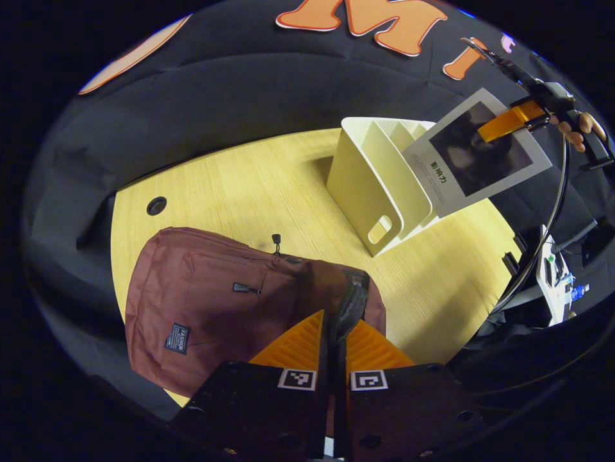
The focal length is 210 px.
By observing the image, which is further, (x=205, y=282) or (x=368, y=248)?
(x=368, y=248)

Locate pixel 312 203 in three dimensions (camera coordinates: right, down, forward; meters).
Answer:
(0.011, -0.068, 0.450)

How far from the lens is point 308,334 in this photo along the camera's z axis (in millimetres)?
106

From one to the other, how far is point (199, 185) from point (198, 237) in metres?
0.241

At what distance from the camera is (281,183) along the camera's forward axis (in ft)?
1.542

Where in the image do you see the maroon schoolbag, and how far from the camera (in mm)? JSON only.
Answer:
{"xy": [207, 308], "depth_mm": 235}

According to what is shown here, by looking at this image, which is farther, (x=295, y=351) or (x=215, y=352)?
(x=215, y=352)

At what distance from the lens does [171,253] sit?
0.809 feet

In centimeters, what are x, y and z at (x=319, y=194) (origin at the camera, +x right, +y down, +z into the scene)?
(2.8, -9.7, 46.7)

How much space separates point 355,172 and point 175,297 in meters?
0.367

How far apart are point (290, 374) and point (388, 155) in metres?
0.418

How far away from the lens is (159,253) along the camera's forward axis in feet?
0.789

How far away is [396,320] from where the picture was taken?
0.335 m

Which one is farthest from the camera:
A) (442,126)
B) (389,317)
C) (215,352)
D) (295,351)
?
(389,317)

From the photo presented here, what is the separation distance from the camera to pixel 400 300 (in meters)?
0.357

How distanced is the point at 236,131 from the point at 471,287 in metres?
0.747

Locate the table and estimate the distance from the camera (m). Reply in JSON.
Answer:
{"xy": [239, 186], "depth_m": 0.451}

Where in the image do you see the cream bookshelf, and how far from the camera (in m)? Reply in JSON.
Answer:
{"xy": [368, 179], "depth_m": 0.317}

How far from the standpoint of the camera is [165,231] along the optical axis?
250 mm

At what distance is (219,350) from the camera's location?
0.211 metres
